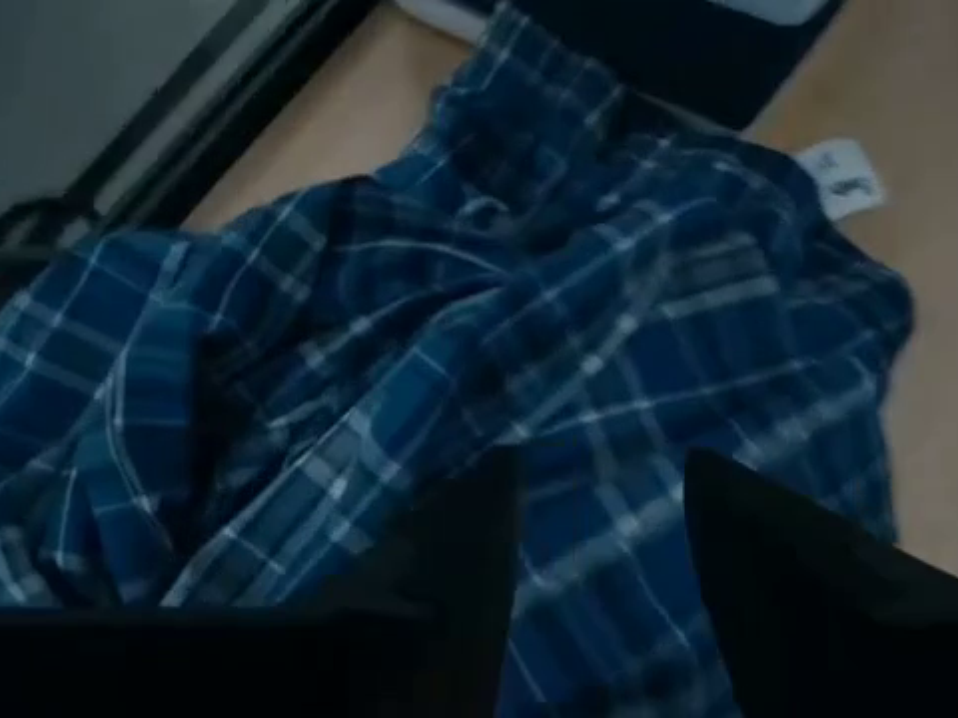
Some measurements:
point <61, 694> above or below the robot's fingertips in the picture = below
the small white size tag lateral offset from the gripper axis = right by 12.0 cm
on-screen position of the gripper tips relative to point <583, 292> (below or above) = below
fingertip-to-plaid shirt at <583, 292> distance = 7.6 cm
